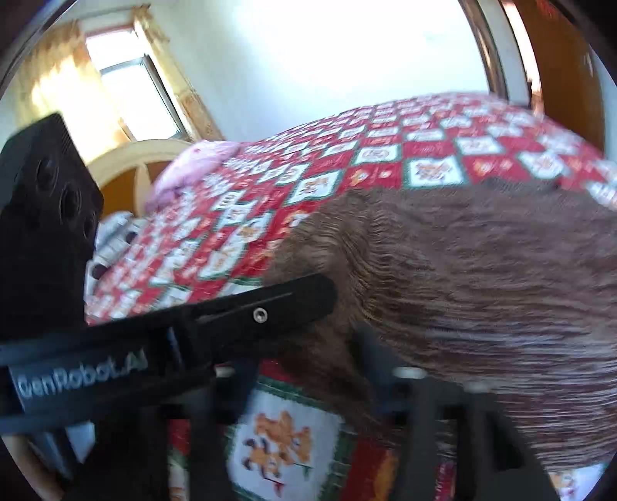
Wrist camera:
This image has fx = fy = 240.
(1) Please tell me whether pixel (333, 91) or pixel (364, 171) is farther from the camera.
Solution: pixel (333, 91)
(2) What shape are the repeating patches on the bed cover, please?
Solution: The patches are roughly square, laid out in a checked grid.
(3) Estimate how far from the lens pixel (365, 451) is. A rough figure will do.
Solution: approx. 4 in
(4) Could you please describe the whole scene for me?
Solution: A black gripper is held over a bed spread with a patterned cover of red and white squares, and a brown, streaky textile lies on top of it. Behind the bed are a pale wall, a bright window with yellowish curtains, and something pink near the far edge of the bed. Some brown wooden furniture is partly visible at the upper right.
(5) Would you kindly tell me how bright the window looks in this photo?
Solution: The window is very bright and looks washed out to white.
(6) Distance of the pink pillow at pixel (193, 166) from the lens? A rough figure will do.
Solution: approx. 44 in
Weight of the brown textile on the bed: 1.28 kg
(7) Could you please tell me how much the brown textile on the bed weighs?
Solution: The brown textile weighs 1.28 kg.
